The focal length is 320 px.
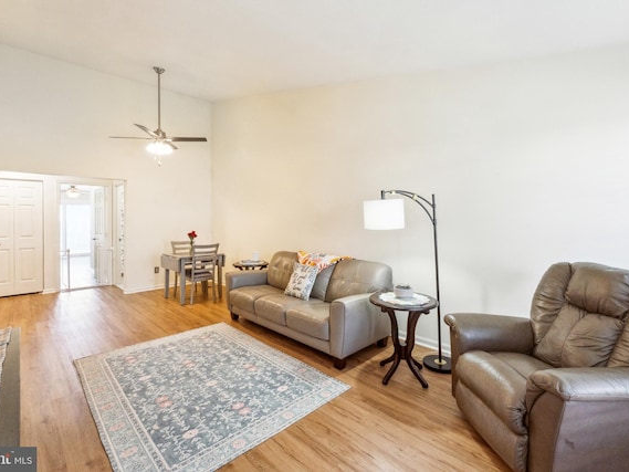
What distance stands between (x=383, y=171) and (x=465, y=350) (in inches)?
83.1

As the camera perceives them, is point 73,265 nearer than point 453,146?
No

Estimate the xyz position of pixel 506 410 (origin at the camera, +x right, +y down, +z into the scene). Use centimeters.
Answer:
(98, 89, 162)

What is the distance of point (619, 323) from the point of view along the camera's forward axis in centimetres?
187

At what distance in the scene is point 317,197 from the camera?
14.2 ft

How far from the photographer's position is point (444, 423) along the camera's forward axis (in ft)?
6.88

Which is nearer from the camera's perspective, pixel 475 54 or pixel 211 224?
pixel 475 54

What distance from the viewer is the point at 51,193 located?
5.32m

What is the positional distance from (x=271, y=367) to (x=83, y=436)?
53.5 inches

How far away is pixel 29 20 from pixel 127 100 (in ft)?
5.73

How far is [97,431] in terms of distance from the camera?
78.2 inches

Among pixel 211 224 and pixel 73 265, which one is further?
pixel 73 265

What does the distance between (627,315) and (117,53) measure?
18.7ft

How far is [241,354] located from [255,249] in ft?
8.01

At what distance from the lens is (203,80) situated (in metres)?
4.85

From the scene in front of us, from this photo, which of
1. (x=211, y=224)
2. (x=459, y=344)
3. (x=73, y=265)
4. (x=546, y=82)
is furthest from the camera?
(x=73, y=265)

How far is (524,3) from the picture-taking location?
2.15 metres

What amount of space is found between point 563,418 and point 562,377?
17 centimetres

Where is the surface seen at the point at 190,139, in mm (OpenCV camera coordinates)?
(-1737, -1349, 4446)

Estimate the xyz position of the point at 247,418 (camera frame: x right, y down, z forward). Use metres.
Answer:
(-0.45, 1.22, 2.13)

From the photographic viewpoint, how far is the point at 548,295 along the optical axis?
7.41ft

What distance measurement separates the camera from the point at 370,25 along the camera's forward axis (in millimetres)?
2704

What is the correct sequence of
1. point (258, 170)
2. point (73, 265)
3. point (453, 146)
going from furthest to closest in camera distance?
point (73, 265) → point (258, 170) → point (453, 146)
